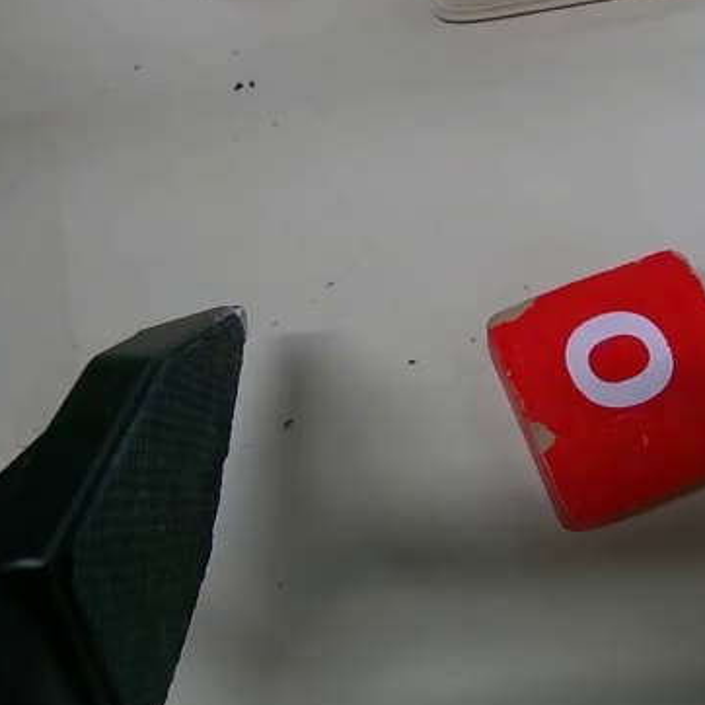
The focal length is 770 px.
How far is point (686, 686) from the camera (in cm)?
8.9
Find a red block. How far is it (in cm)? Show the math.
Location: (637, 406)
Edge pixels: (589, 277), (679, 493)
Size in pixels = sqrt((679 - 589)**2 + (493 - 277)**2) = 234 px
Physical size ~ 3.1 cm
Depth = focal length * physical size / size in pixels = 770 * 3.1 / 234 = 10.2 cm
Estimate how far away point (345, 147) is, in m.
0.134
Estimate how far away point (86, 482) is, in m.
0.060
